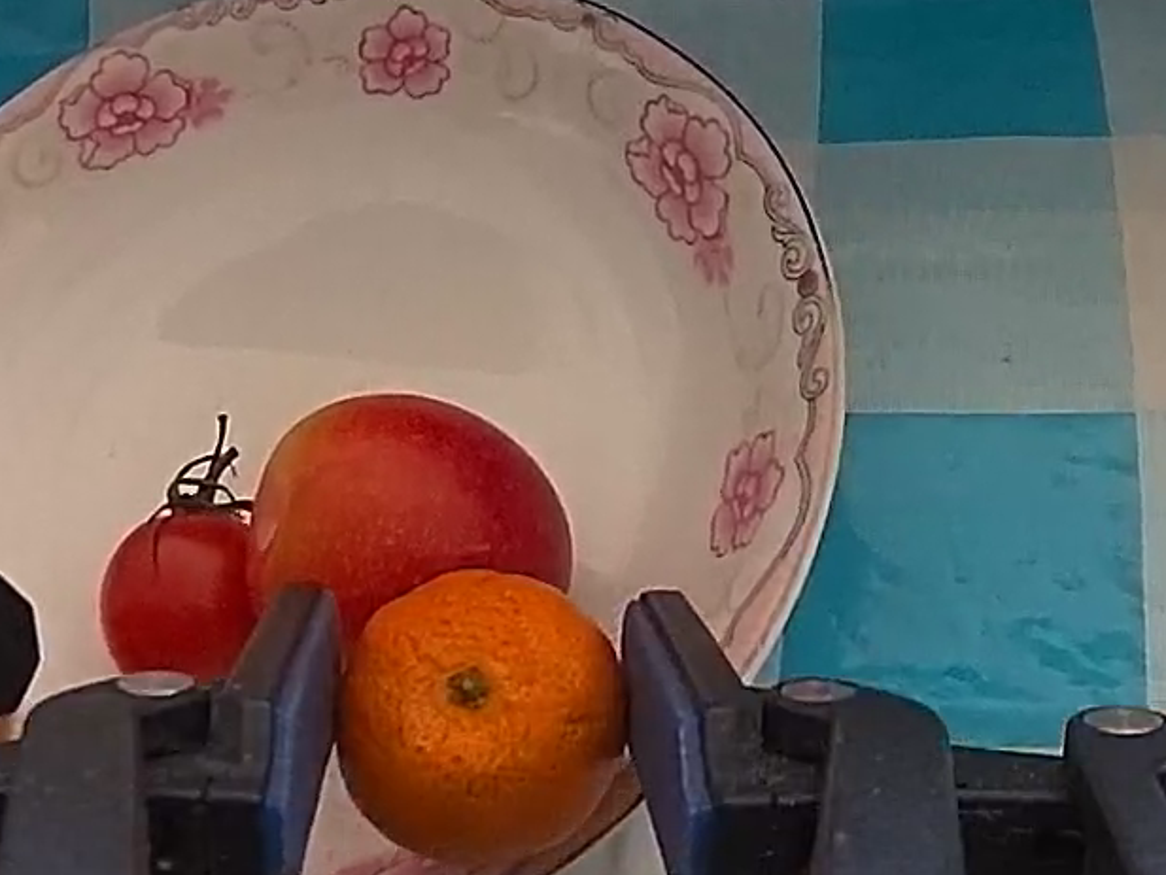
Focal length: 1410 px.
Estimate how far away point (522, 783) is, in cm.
12.7
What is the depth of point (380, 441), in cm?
19.1
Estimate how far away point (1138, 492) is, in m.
0.203
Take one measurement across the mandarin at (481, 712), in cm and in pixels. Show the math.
Physical size ≈ 3.0 cm
Edges: (481, 569), (481, 864)
Apparent size = 864 - 569 = 295 px
